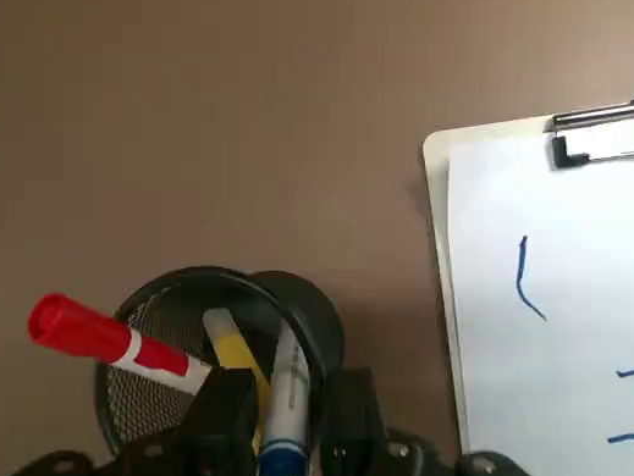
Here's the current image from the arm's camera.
Prompt: what's the real distance the surface at x=455, y=134 to the surface at x=495, y=403
a. 25 cm b. 14 cm c. 8 cm d. 42 cm
Response: b. 14 cm

Prompt: Depth check: is the yellow pen at x=233, y=355 in front of the red-topped pen at x=110, y=337 from the camera's point of view?
a. Yes b. No
Response: b. No

Prompt: How far back from the lens is the surface at x=345, y=303?
a. 66 cm b. 26 cm c. 42 cm d. 106 cm
Response: b. 26 cm

Prompt: Which is nearest the camera out of the surface at x=50, y=313 and the surface at x=495, y=403?
a. the surface at x=50, y=313 b. the surface at x=495, y=403
Response: a. the surface at x=50, y=313

Prompt: Please report the distance between the lens and the surface at x=455, y=134.
a. 25 cm b. 46 cm
Response: a. 25 cm

Prompt: What's the length of the vector from the red-topped pen at x=110, y=337 to the yellow pen at x=233, y=355?
a. 3 cm b. 2 cm c. 7 cm d. 14 cm
Response: c. 7 cm

Prompt: From the camera, how far is the surface at x=561, y=300?
a. 37 cm b. 24 cm
Response: b. 24 cm

Prompt: Quick one: depth of the surface at x=435, y=413?
a. 9 cm b. 25 cm c. 12 cm d. 17 cm
Response: b. 25 cm

